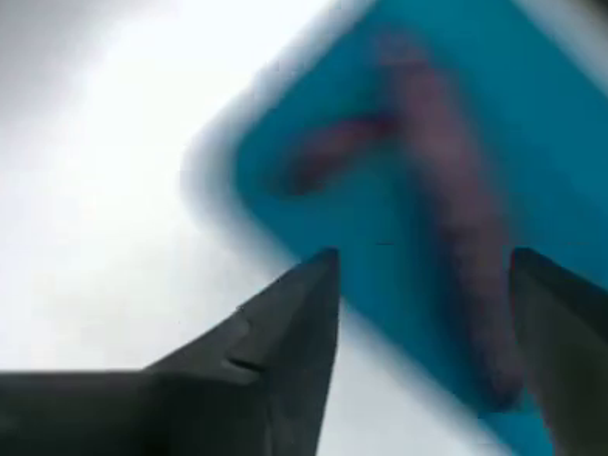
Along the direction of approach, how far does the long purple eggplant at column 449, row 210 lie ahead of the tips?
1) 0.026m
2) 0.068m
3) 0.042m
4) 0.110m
4)
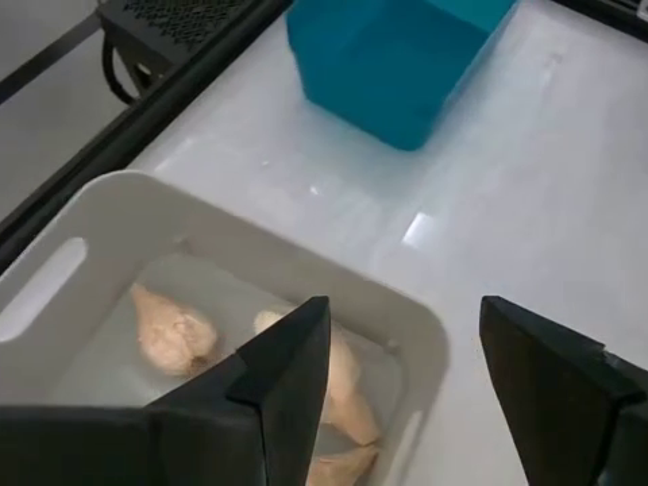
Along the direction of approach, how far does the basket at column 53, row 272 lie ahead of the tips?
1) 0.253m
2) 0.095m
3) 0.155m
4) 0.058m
2)
